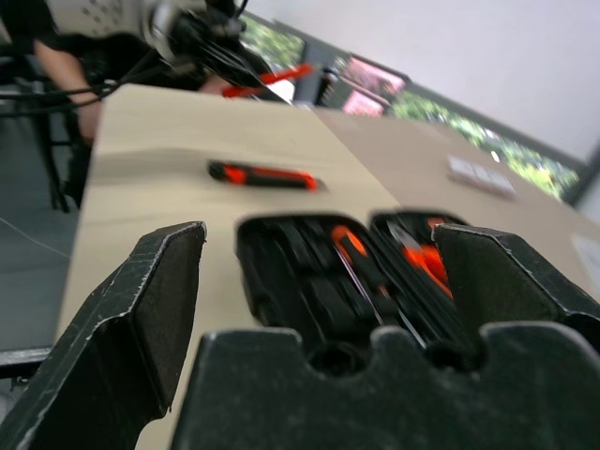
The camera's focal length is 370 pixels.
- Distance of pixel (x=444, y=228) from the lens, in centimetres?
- It's roughly 9.5 centimetres from the lens.
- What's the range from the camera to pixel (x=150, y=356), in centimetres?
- Maybe 6.2 centimetres.
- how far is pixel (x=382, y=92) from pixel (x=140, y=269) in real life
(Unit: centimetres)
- I get 114.3 centimetres.
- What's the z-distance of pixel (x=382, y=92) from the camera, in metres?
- It's about 1.098 metres away.
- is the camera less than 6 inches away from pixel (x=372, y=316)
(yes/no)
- No
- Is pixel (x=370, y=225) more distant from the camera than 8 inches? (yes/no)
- Yes
